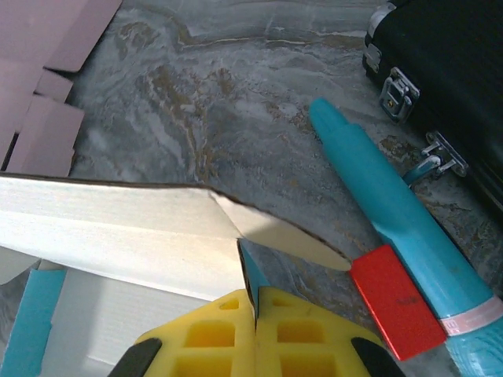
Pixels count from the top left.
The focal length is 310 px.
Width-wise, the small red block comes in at 0.030 m.
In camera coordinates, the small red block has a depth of 0.172 m.
